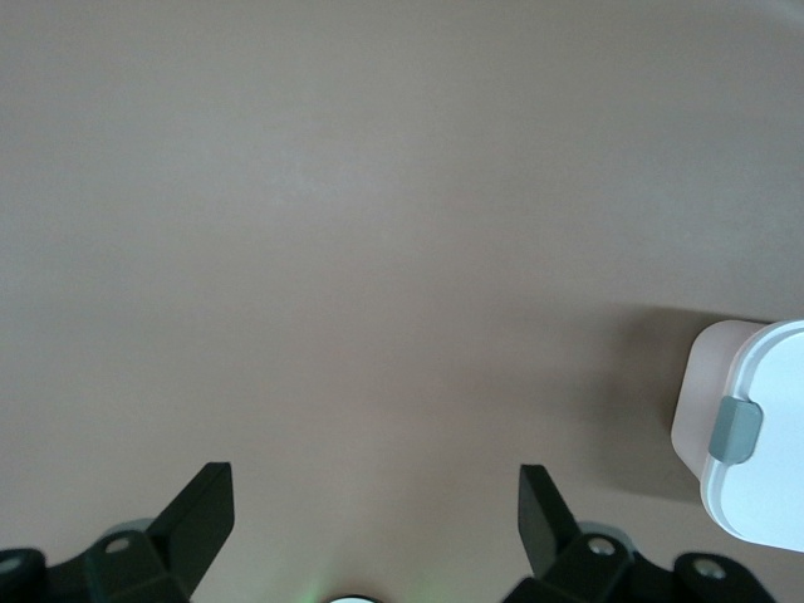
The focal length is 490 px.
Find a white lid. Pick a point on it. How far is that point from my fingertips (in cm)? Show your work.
Where the fingertips would meet: at (375, 491), depth ≈ 16.4 cm
White lid: at (751, 486), depth ≈ 48.3 cm
Forward = object depth - fingertip depth = 48.3 - 16.4 = 31.9 cm
Right of the fingertips ≈ 35.7 cm
Down from the fingertips ≈ 11.8 cm
Total distance = sqrt(forward^2 + right^2 + down^2) = sqrt(31.9^2 + 35.7^2 + 11.8^2) = 49.3 cm
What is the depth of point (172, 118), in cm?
62.3
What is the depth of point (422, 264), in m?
0.628
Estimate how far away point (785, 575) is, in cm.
65.4
